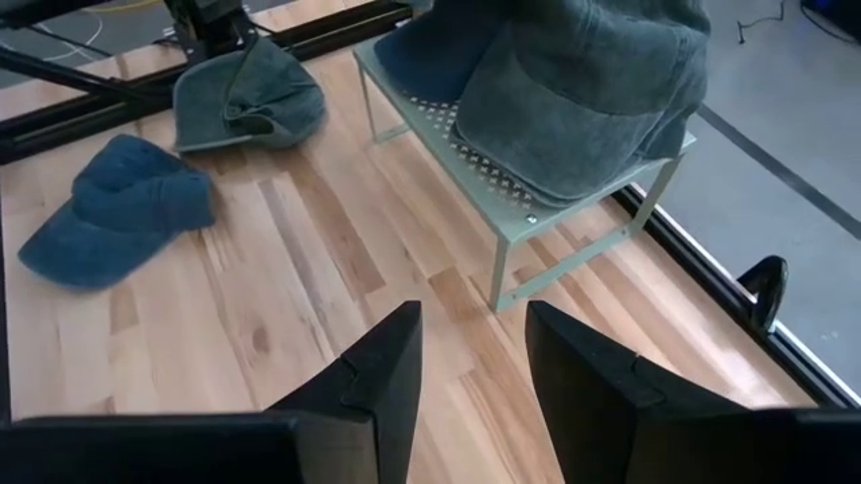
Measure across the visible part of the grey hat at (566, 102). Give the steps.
Real size ≈ 20.7 cm
Edge pixels: (460, 102), (700, 102)
Size in the image = 700 - 460 = 240 px
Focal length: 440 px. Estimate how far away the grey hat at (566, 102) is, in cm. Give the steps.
Distance = focal length × real size / size in the image = 440 × 20.7 / 240 = 38.0 cm
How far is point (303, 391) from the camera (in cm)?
6.3
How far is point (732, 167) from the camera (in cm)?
170.9
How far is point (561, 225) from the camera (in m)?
0.562
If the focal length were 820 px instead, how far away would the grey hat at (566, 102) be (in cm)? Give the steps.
Distance = focal length × real size / size in the image = 820 × 20.7 / 240 = 70.7 cm
